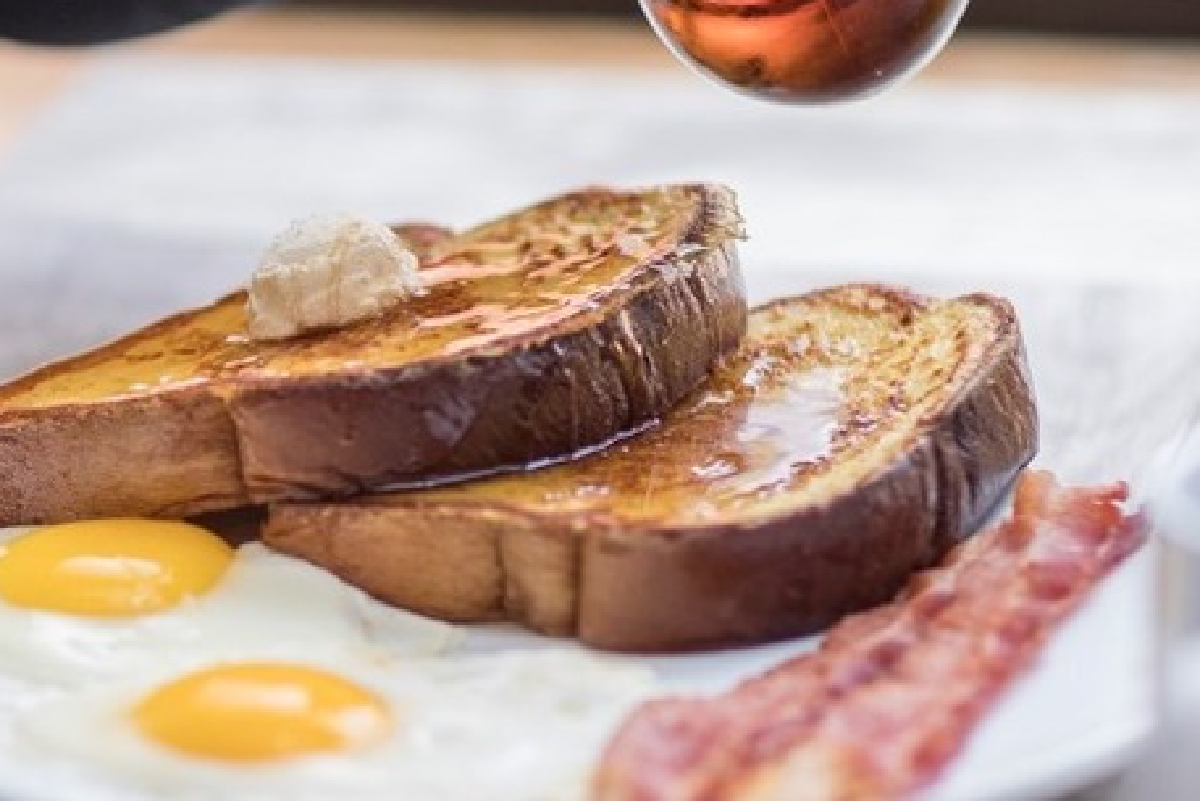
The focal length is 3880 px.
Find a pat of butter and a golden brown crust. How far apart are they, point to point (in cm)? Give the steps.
Pat of butter: pixel (329, 277), depth ≈ 70.4 cm
Golden brown crust: pixel (371, 400), depth ≈ 67.8 cm
Offset across the image ≈ 2.3 cm
Depth offset = 70.4 - 67.8 = 2.6 cm
Straight-line distance = √(offset across the image² + depth offset²) = √(2.3² + 2.6²) = 3.5 cm
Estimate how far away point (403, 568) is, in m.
0.660
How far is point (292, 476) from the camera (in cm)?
68.0
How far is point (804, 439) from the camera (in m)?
0.685
